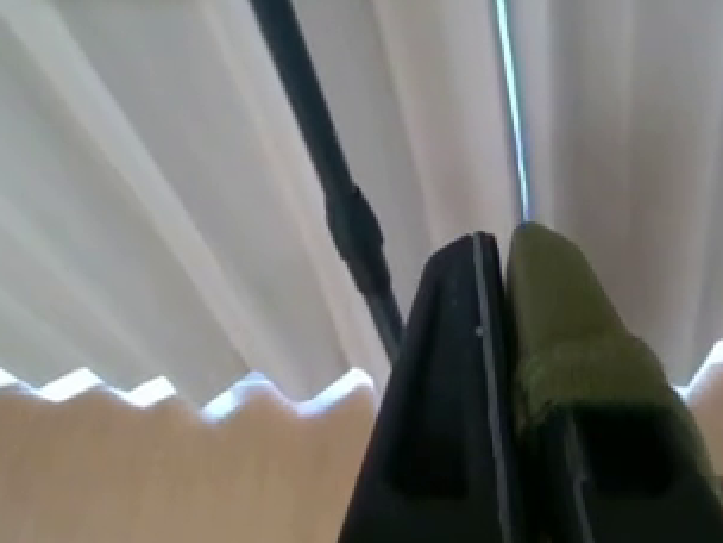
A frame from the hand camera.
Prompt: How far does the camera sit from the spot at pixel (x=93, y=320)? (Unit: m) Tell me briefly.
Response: I'd estimate 1.21 m.

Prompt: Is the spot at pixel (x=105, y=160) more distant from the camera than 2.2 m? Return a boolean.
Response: False

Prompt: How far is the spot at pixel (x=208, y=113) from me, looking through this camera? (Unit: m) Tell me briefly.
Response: The depth is 0.84 m.

